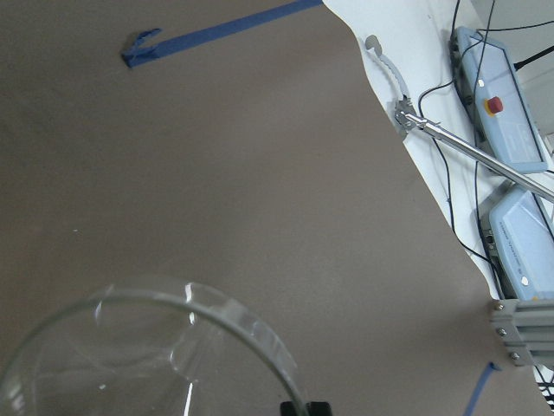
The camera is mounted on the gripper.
Let me know the depth of the surface at 547,158.
around 91.9 centimetres
Could you tell me how far apart the surface at 496,44 and the surface at 445,68 really are?
around 19.2 centimetres
At what distance from the camera does the surface at 344,152 appear?
around 34.8 centimetres
i need the depth for the surface at 445,68
around 72.4 centimetres
Distance of the surface at 434,71 from camera < 30 centimetres? (yes/no)
no
So is the surface at 267,393 further from the camera than 20 centimetres, would you say? (yes/no)
yes
what is distance of the surface at 496,44 to the camera
around 81.8 centimetres
